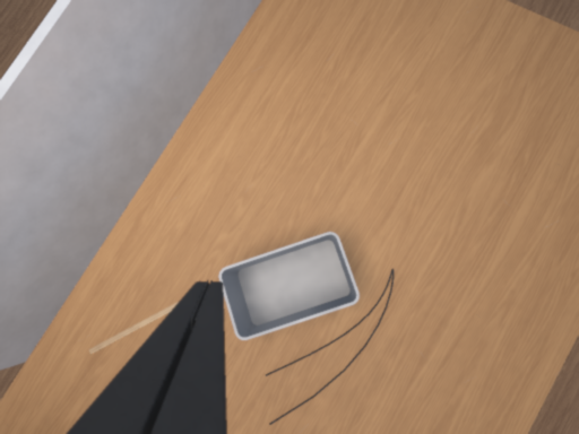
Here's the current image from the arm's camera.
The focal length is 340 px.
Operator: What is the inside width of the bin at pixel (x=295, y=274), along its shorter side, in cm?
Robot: 10 cm
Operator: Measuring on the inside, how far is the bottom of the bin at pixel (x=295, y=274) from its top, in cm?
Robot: 10 cm
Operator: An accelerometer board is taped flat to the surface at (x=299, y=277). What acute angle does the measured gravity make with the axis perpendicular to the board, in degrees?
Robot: 0°
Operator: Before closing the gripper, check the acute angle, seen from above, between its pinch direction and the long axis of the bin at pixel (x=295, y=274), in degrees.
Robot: 19°
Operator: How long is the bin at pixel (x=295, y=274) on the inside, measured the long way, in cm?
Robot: 18 cm
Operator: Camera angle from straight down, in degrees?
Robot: 10°
